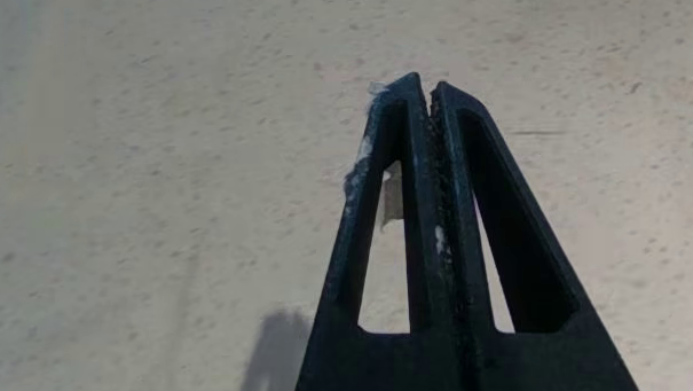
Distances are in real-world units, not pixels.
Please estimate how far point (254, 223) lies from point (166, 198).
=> About 0.044 metres.
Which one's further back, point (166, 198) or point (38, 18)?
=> Point (38, 18).
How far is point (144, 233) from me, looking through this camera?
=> About 0.335 metres.
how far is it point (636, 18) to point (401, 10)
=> About 0.126 metres.
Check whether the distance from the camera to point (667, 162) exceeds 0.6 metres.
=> Nope.
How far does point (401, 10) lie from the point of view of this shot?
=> About 0.388 metres.
